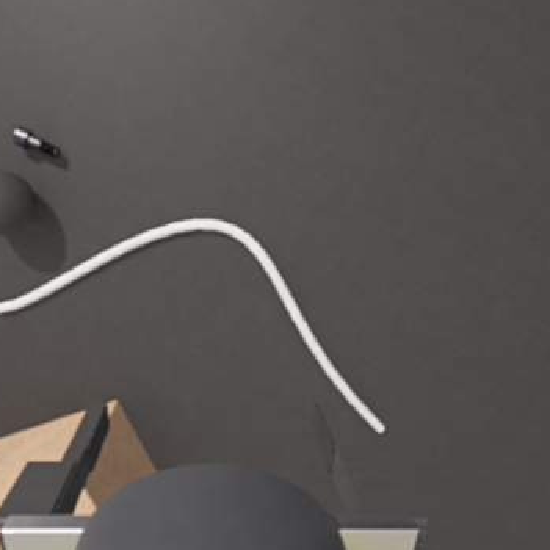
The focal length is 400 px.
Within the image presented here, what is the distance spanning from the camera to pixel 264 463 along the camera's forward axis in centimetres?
34.7

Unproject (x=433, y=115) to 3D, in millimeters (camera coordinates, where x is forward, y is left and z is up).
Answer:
(290, -97, 100)

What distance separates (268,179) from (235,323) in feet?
0.358

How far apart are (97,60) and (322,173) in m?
0.162

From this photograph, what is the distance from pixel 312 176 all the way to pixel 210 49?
0.102 m

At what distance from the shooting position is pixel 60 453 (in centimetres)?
26.0

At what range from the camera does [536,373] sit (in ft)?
1.149

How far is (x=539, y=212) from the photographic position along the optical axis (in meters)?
0.315

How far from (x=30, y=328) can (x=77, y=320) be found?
0.131 ft

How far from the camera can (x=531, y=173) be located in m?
0.307

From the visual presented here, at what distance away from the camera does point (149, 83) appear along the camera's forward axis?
262 mm

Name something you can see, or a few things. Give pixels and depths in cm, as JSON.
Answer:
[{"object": "bolt", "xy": [35, 143], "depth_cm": 25.1}]

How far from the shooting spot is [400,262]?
1.026ft

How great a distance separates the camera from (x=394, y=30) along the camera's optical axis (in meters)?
0.274

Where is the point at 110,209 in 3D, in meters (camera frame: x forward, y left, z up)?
(0.277, 0.119, 0.046)
